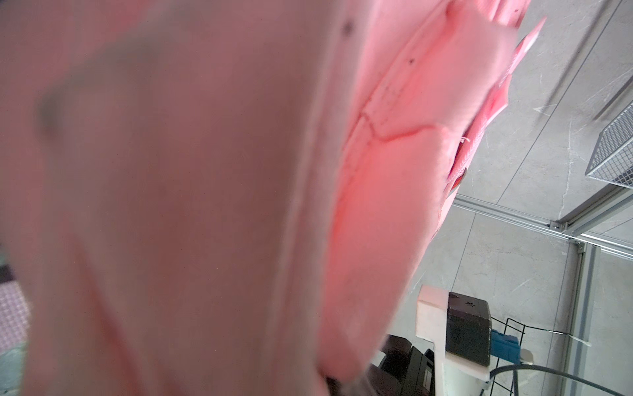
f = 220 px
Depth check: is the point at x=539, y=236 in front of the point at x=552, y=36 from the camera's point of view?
no
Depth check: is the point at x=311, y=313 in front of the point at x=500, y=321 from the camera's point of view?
yes
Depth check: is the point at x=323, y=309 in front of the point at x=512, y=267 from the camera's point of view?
yes
